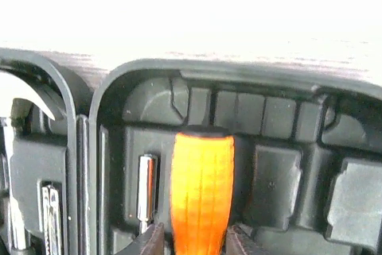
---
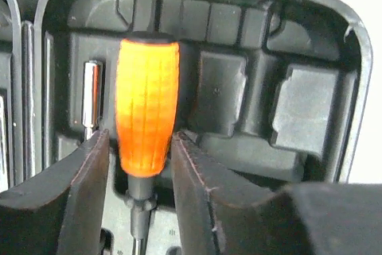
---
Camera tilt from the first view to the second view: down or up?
down
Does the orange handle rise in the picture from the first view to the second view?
yes
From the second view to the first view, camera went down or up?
up
